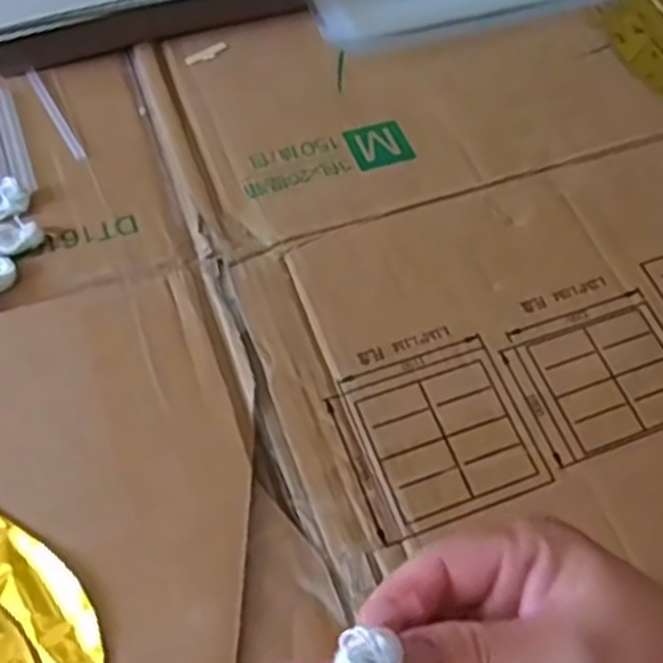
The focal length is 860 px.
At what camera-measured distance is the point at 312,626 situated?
35.3cm

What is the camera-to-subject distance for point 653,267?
443 mm

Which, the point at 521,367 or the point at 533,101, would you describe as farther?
the point at 533,101

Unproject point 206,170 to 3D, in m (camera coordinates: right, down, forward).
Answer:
(-0.069, -0.090, 0.483)

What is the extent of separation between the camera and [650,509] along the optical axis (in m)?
0.374

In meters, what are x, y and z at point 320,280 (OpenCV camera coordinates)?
(-0.005, -0.026, 0.437)

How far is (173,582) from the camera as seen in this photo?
358 mm

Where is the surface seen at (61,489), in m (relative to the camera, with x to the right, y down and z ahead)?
(-0.113, 0.067, 0.379)

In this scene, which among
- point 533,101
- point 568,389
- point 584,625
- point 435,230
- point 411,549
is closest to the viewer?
point 584,625

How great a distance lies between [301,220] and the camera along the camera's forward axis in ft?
1.500

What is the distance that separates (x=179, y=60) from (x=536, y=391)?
0.303 metres

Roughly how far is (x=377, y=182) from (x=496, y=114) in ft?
0.288

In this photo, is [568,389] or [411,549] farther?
[568,389]

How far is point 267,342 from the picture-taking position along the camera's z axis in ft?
1.378

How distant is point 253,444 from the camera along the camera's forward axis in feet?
1.288

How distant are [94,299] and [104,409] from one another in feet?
0.199

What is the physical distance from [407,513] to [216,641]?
0.092m

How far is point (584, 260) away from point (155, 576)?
25.8 centimetres

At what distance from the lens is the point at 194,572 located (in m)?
0.360

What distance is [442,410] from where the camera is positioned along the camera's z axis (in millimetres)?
401

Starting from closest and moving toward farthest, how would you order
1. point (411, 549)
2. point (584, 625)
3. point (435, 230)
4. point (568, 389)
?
1. point (584, 625)
2. point (411, 549)
3. point (568, 389)
4. point (435, 230)

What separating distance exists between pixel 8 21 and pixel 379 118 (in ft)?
0.727

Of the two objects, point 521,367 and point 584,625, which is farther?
point 521,367
